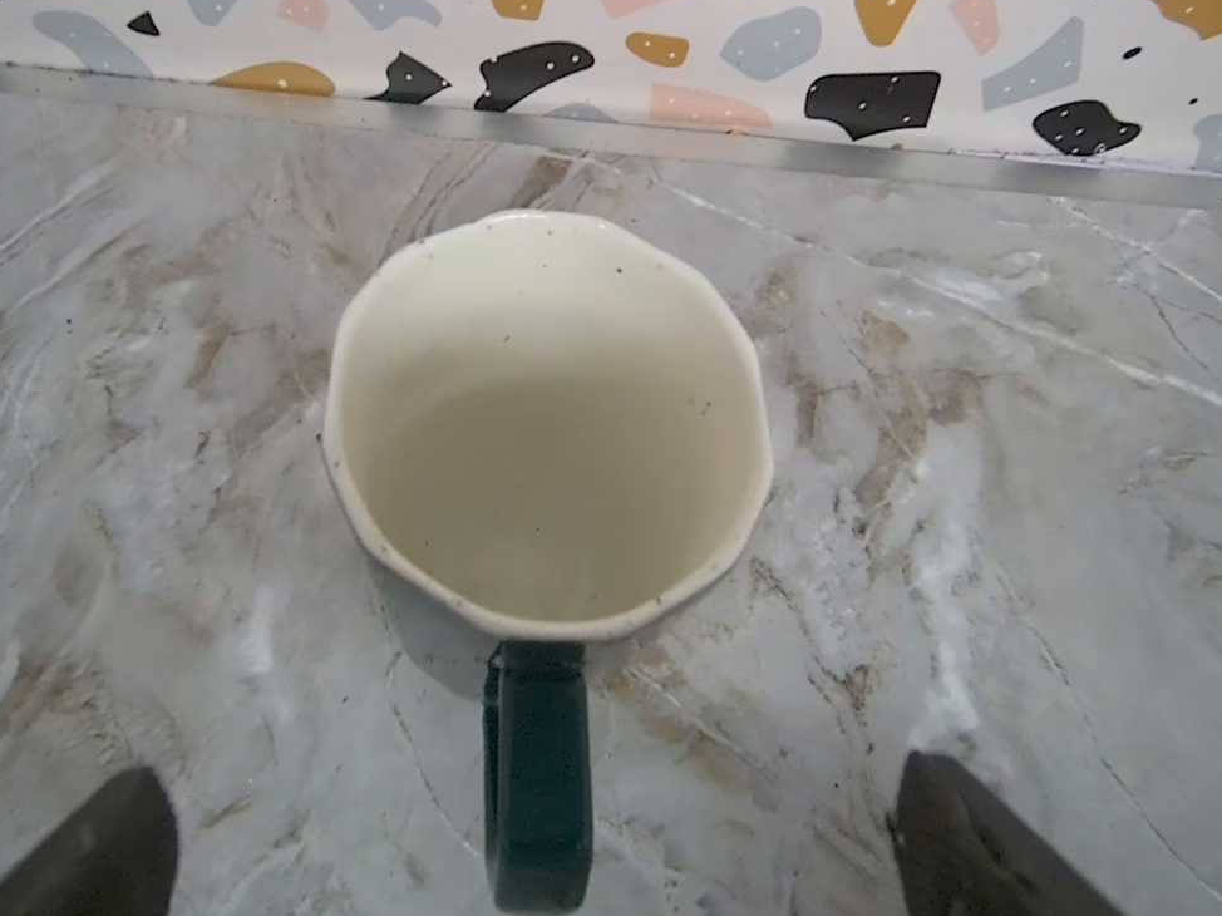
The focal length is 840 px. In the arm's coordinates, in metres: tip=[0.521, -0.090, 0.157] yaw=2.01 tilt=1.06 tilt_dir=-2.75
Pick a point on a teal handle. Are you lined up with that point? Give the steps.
Teal handle: at (533, 713)
Where the gripper would land if lowered vertically: (506, 863)
Offset right in the image ≈ 0.005 m
Offset up in the image ≈ 0.020 m
Image right, in the arm's axes = (cos(yaw), sin(yaw)) = (cos(2.01), sin(2.01)) = (-0.425, 0.905)
Image up, in the arm's axes = (-sin(yaw), cos(yaw)) = (-0.905, -0.425)
Move = offset right × image right + offset up × image up = 0.005 × (-0.425, 0.905) + 0.020 × (-0.905, -0.425) = (-0.020, -0.004) m
New position = tip + move = (0.521, -0.090) + (-0.020, -0.004) = (0.501, -0.094) m
Distance to move = √((-0.020)² + (-0.004)²) = 0.02040 m
Lined up (within 0.02 m)? 0.02040 ≥ 0.02, so no
